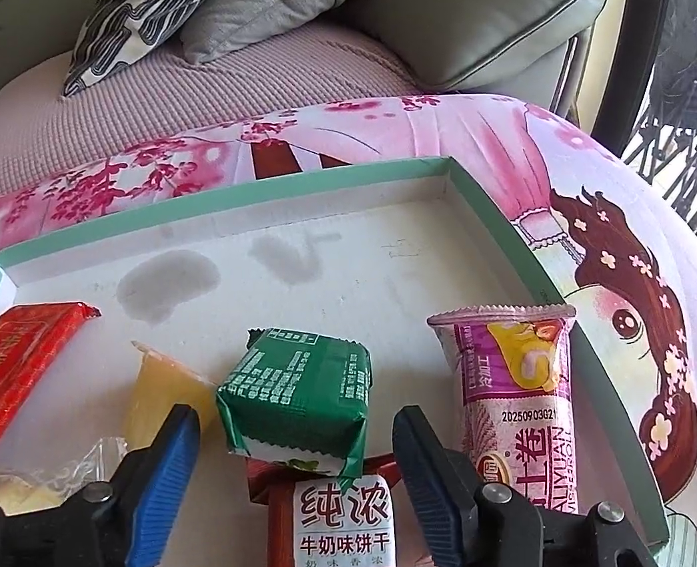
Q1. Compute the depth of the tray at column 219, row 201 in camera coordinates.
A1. 21.4 centimeters

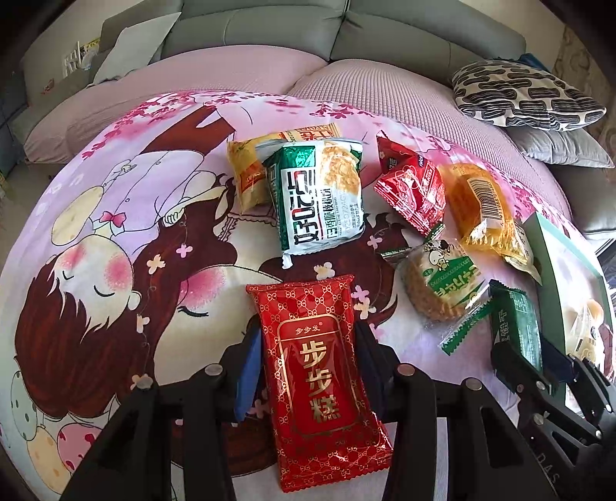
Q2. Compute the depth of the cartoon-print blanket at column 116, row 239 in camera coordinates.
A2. 13.0 centimeters

